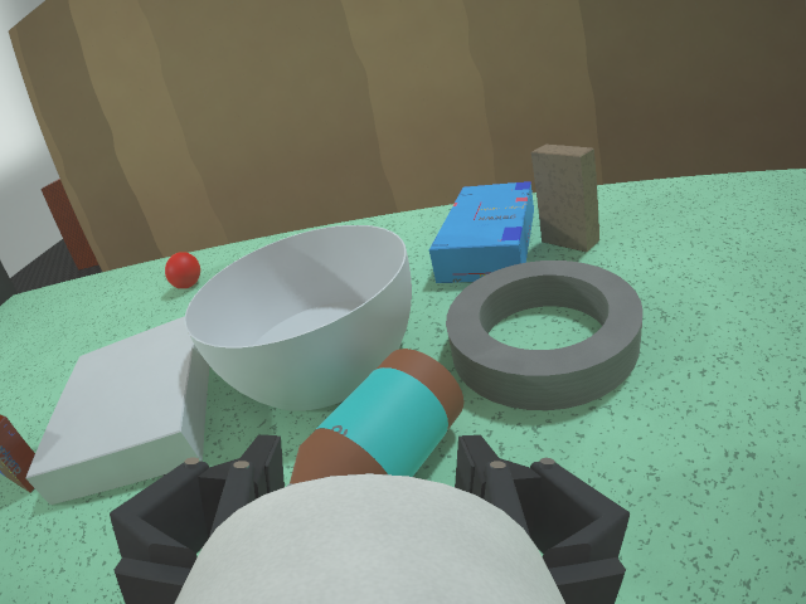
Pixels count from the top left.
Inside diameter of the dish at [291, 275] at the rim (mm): 141
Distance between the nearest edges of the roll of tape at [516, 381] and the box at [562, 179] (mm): 58
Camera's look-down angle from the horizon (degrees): 30
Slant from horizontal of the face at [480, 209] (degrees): 0
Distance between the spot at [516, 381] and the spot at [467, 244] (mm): 141
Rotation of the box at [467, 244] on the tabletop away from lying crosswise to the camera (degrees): 72
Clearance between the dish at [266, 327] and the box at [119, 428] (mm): 19
